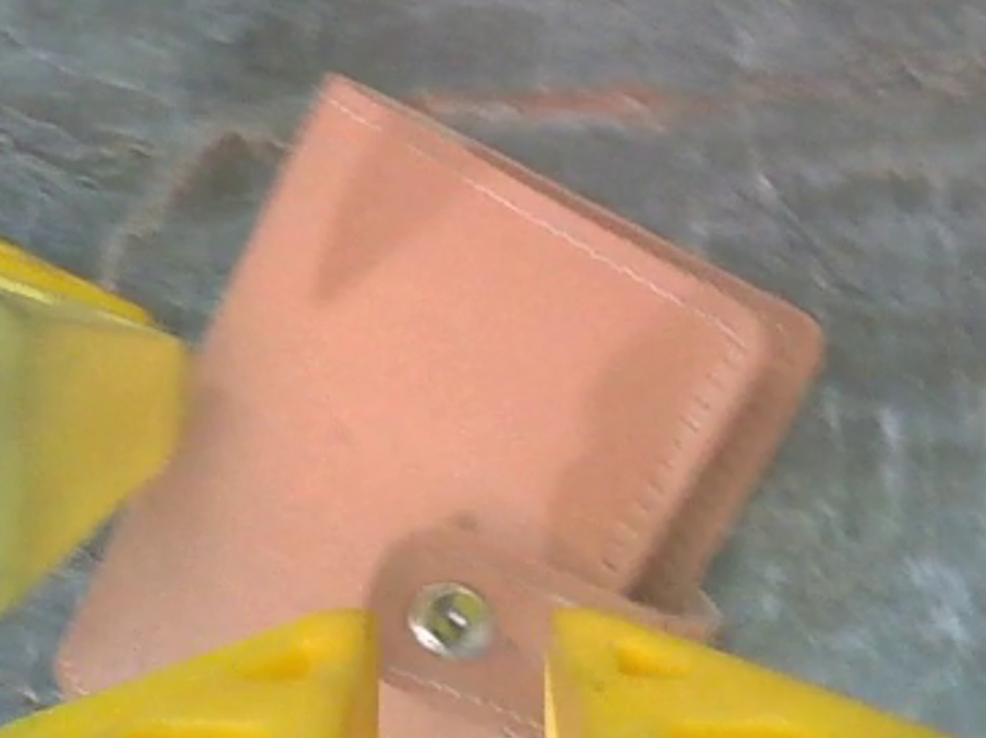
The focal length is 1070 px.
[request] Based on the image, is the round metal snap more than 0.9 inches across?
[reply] No
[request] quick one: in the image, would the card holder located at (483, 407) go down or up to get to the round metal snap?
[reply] Down
